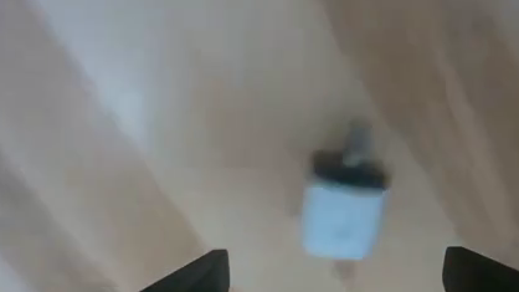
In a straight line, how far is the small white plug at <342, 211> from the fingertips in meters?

0.042m.

